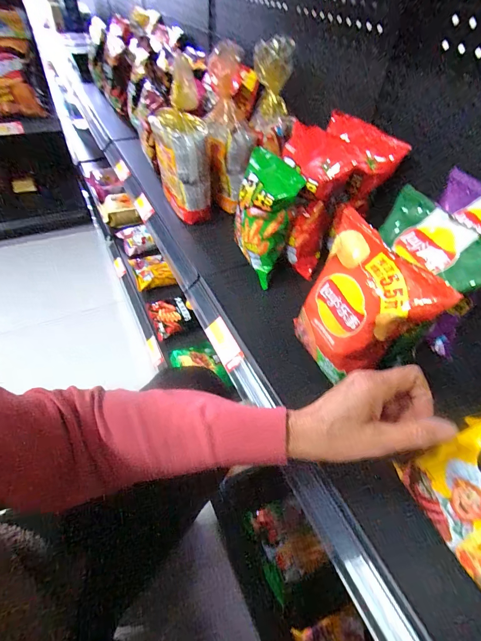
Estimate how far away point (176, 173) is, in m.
0.65
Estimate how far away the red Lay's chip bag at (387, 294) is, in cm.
42.5
